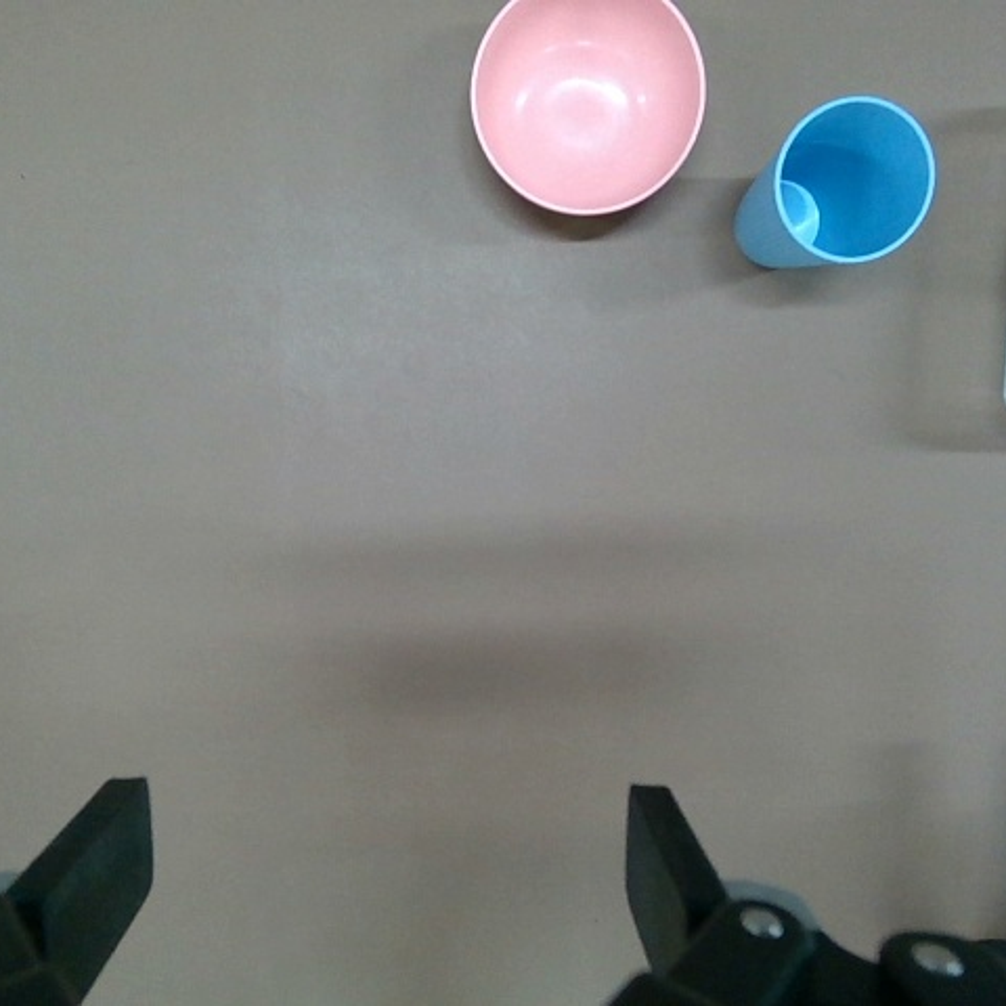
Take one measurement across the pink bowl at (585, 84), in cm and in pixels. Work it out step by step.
Actual size ≈ 13.4 cm
Opposite edges: (472, 107), (703, 107)
Apparent size = 703 - 472 = 231 px
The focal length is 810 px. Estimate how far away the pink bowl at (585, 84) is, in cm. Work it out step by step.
Distance from the camera = focal length · actual size / apparent size = 810 · 13.4 / 231 = 47.0 cm
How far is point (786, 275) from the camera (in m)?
0.529
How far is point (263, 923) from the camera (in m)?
0.591
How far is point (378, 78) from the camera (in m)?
0.517
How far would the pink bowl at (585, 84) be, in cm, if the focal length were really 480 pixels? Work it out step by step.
Distance from the camera = focal length · actual size / apparent size = 480 · 13.4 / 231 = 27.8 cm
